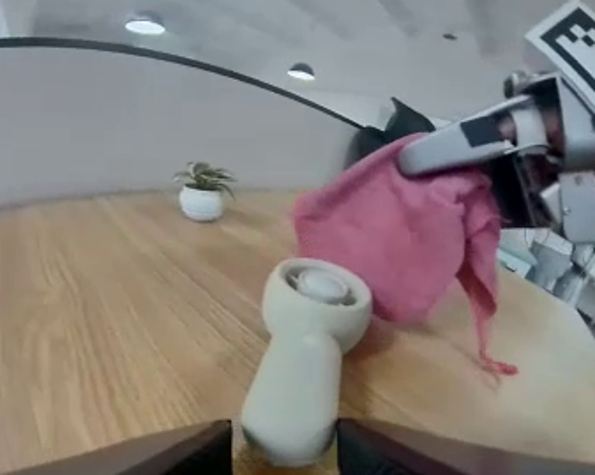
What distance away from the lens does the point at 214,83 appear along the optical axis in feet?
1.677

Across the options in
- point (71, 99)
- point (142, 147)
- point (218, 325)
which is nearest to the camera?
point (218, 325)

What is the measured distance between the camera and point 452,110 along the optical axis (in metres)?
4.856

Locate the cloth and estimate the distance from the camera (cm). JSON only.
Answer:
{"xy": [401, 241], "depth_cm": 19.4}

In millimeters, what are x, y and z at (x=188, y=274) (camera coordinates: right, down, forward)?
(-98, 31, 226)

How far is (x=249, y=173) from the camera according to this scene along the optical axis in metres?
0.663

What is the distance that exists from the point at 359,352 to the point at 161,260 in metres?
0.198

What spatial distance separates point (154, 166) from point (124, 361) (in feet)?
1.462

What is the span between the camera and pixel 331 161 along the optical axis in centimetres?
89.8

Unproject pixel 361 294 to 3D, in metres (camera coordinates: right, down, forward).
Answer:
(0.041, 0.035, 0.165)

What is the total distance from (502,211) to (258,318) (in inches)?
8.67

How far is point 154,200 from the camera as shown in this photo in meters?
0.420

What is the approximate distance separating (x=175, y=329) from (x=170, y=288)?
5.1 cm

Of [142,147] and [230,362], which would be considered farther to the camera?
[142,147]

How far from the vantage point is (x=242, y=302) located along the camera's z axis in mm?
205

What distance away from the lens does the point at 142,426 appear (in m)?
0.092

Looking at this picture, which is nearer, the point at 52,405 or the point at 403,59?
the point at 52,405

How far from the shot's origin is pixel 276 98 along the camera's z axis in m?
0.640
